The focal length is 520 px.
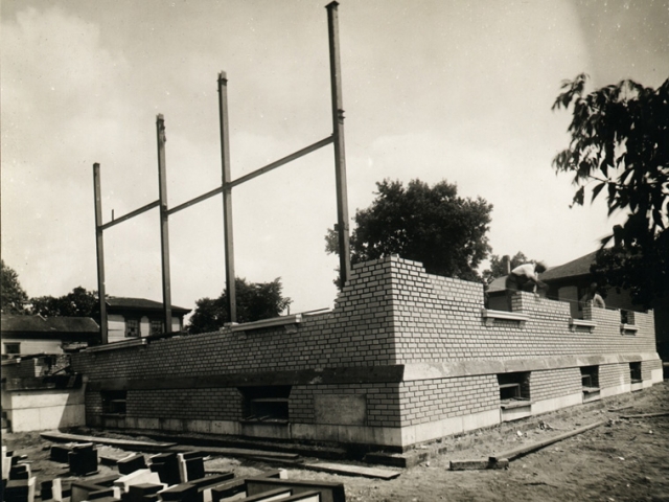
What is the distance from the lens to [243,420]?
9.40 meters

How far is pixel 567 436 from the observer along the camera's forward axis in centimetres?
875

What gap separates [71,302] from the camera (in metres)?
69.3

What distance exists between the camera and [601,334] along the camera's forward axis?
14453 millimetres

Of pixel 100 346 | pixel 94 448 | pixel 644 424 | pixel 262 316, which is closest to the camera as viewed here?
pixel 94 448

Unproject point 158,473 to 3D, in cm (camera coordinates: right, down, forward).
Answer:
(-207, 261, 612)

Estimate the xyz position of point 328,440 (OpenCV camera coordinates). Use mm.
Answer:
(-87, 2855, 7840)

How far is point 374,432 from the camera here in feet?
23.8

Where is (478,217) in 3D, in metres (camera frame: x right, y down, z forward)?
(11.77, -2.78, 42.66)

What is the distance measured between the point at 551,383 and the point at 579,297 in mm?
29514

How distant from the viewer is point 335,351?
7.97m

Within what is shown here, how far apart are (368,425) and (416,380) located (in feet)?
3.05

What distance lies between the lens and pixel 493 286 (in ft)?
135

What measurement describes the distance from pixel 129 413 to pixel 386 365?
7.87 m

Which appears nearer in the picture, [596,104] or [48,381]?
[596,104]

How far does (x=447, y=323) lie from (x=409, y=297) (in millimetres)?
1079

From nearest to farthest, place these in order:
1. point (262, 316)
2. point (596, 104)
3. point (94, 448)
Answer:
point (596, 104)
point (94, 448)
point (262, 316)

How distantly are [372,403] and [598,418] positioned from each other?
6.33 metres

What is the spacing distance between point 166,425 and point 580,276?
33.2 meters

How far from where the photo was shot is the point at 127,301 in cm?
4972

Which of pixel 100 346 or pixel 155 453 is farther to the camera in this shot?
pixel 100 346

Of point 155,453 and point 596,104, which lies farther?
point 155,453

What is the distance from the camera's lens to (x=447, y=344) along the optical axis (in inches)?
322
